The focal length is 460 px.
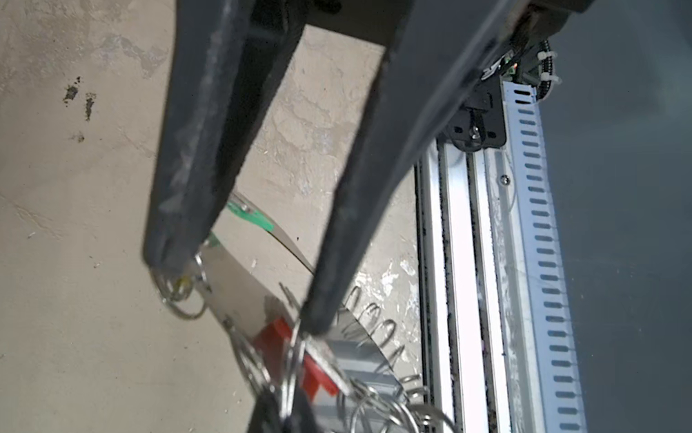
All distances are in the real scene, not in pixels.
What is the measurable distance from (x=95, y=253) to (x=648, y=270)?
0.504 metres

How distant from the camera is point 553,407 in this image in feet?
1.439

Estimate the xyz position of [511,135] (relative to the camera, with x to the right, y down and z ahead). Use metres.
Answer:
(0.162, -0.080, 0.489)

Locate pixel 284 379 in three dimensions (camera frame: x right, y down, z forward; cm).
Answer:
(-1.4, 3.0, 10.0)

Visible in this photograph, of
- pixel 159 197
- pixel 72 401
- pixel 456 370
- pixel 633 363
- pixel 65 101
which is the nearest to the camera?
pixel 159 197

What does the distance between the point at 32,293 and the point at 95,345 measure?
58mm

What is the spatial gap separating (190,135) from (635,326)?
0.510 meters

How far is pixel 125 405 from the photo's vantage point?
12.86 inches

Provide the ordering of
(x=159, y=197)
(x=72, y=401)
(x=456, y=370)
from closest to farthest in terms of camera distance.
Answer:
(x=159, y=197)
(x=72, y=401)
(x=456, y=370)

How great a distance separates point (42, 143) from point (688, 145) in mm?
651

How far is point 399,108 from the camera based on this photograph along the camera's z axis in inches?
2.73

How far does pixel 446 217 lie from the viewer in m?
0.453

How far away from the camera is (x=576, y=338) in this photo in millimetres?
461

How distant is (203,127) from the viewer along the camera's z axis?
0.231 ft

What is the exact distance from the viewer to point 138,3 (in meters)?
0.388

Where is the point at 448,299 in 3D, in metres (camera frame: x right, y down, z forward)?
(0.085, 0.064, 0.437)

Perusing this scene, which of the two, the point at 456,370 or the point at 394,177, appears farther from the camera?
the point at 456,370

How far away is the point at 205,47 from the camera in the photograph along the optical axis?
0.068 m

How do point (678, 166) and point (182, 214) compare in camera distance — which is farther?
point (678, 166)

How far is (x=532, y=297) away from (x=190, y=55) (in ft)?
1.436

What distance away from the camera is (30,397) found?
1.007 ft

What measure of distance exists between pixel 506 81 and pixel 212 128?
48.5 centimetres

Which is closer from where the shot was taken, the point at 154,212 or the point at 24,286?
the point at 154,212
